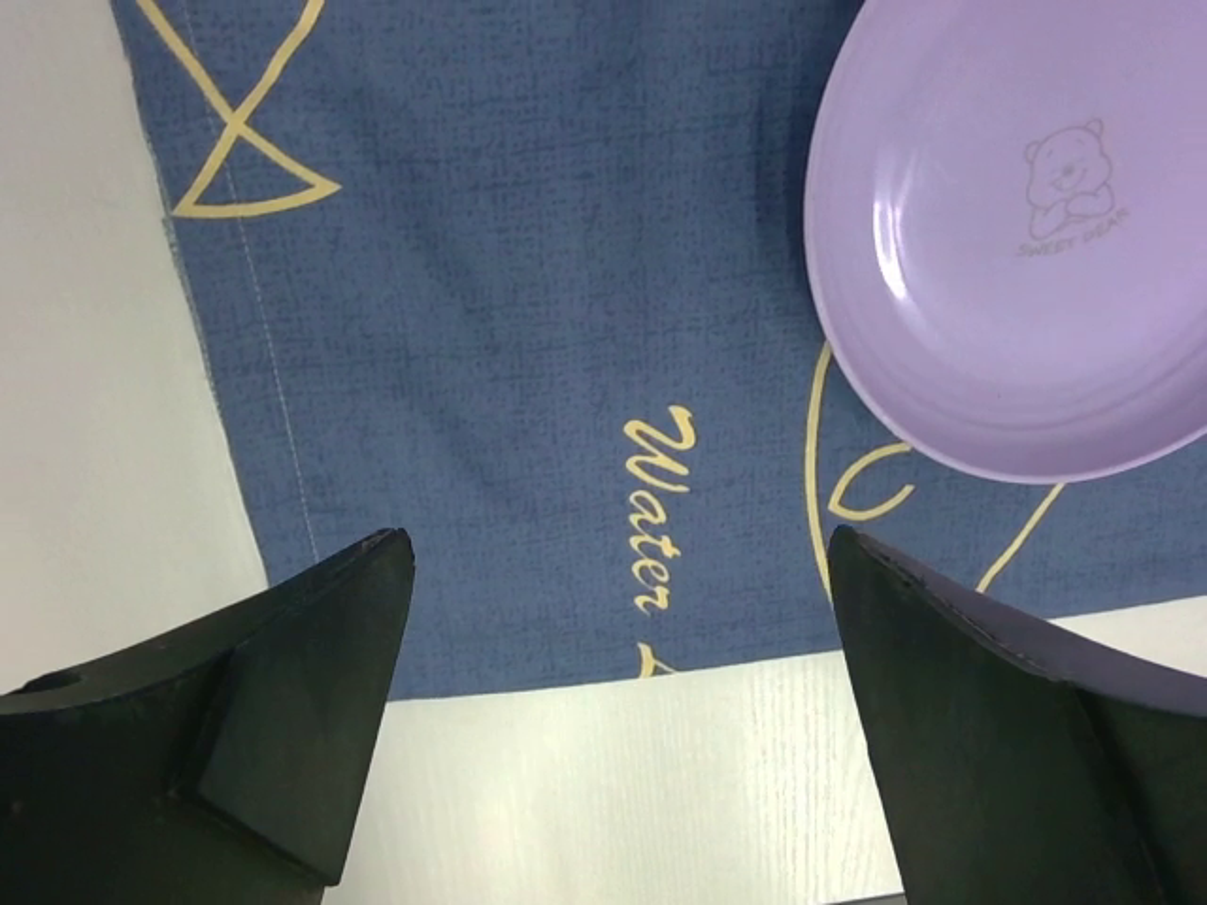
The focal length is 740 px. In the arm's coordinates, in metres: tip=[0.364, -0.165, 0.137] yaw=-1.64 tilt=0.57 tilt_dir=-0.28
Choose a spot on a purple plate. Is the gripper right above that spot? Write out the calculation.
Purple plate: pixel (1008, 180)
Going straight down, the gripper lands at: (578, 407)
Offset right in the picture: about 0.146 m
Offset up in the picture: about 0.075 m
Picture right, in the arm's axes = (cos(yaw), sin(yaw)) = (cos(-1.64), sin(-1.64)) = (-0.069, -0.998)
Picture up, in the arm's axes = (-sin(yaw), cos(yaw)) = (0.998, -0.069)
Move = offset right * picture right + offset up * picture up = 0.146 * (-0.069, -0.998) + 0.075 * (0.998, -0.069) = (0.065, -0.151) m
New position = tip + move = (0.364, -0.165) + (0.065, -0.151) = (0.429, -0.316) m
Distance to move = sqrt(0.065^2 + (-0.151)^2) = 0.164 m
Lined up (within 0.02 m)? 0.164 >= 0.02, so no
